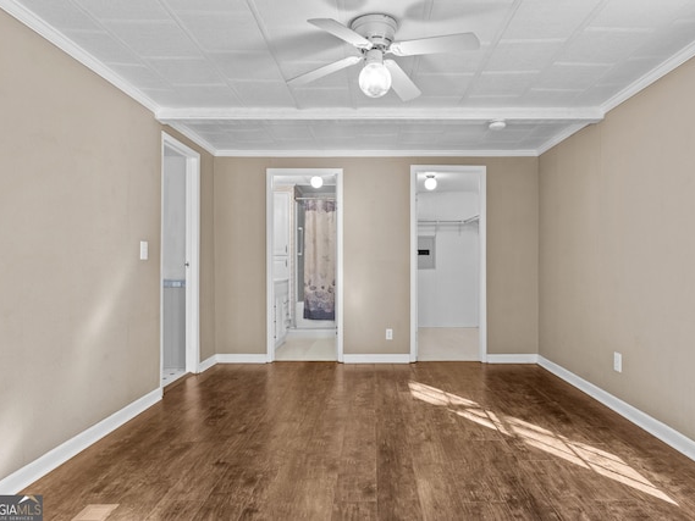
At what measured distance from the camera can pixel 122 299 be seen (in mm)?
3256

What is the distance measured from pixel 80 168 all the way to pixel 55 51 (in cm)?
65

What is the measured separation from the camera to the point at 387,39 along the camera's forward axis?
8.01 ft

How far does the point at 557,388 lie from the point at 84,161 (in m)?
4.12

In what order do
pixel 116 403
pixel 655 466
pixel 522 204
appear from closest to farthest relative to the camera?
pixel 655 466 → pixel 116 403 → pixel 522 204

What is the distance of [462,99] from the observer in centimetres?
356

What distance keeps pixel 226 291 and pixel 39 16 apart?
3249 mm

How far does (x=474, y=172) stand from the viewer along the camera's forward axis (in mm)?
5216

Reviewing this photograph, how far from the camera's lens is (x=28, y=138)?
2.34 meters

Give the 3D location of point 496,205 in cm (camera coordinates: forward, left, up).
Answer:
(510, -170, 63)

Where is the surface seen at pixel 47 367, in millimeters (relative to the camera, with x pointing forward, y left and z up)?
(2485, 1637, -586)

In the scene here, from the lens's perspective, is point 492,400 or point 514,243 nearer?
point 492,400

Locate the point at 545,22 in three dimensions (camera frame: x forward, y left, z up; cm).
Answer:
(242, -107, 129)

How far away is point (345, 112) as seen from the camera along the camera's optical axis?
3.76m

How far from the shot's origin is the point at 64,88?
264 centimetres

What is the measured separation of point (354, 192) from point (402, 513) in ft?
12.1

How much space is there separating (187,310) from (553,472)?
11.6 feet

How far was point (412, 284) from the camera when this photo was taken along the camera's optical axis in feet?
16.8

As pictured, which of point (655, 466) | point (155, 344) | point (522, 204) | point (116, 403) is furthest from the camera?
point (522, 204)

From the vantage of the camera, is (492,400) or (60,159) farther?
(492,400)

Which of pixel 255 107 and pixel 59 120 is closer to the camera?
pixel 59 120

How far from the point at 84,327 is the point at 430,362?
3496 millimetres

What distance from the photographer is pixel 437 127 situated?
415cm
